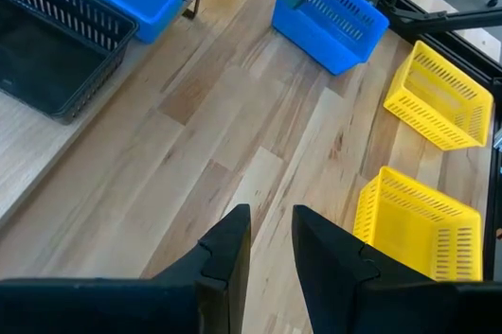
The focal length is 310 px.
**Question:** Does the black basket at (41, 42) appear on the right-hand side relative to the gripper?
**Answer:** No

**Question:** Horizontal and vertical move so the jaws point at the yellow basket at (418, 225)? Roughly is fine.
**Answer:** 22 cm to the right and 17 cm down

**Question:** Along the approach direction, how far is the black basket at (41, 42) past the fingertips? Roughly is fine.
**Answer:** Roughly 25 cm

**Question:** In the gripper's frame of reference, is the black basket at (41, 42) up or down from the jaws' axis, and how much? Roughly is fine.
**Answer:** 7 cm up

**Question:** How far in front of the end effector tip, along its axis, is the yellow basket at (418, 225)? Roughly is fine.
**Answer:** Roughly 28 cm

